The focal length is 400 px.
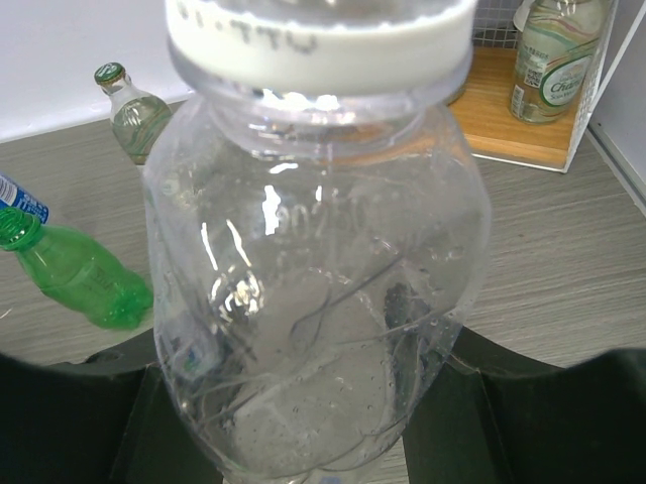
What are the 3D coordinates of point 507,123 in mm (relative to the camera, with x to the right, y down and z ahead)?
(205, -133, 441)

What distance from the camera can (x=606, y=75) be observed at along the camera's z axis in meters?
0.355

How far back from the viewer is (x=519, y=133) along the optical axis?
430 mm

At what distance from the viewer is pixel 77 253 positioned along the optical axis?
312 millimetres

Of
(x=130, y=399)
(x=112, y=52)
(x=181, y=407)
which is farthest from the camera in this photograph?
(x=112, y=52)

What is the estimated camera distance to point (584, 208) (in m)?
0.381

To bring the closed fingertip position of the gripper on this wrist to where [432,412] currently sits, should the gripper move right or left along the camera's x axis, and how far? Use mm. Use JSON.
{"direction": "right", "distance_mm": 26}

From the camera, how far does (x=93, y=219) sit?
0.493 m

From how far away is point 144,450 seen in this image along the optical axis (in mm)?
67

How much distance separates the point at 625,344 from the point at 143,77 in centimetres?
68.7

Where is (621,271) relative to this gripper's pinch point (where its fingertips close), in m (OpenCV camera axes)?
(0.262, 0.008, 0.191)

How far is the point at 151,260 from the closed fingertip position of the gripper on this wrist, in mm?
321

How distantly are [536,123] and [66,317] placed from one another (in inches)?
21.67

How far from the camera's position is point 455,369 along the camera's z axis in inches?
2.72

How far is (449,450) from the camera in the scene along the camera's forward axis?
0.238 feet

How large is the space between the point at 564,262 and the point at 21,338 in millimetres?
546

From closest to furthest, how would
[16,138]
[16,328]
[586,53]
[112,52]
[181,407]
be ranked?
[181,407], [586,53], [16,328], [112,52], [16,138]

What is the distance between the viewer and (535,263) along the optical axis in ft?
1.179

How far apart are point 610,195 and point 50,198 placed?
668mm

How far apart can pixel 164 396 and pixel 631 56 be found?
53.2 cm

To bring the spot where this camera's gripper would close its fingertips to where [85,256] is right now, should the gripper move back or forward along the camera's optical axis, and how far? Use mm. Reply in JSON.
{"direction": "forward", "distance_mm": 169}

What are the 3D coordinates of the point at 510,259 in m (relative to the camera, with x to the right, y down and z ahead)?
(0.172, 0.017, 0.365)

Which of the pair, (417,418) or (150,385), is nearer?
(150,385)

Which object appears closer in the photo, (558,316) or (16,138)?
(558,316)

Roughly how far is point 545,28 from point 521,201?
15.9cm

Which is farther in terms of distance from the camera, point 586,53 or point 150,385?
point 586,53

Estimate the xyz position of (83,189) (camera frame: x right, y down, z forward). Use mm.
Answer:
(-326, -71, 529)
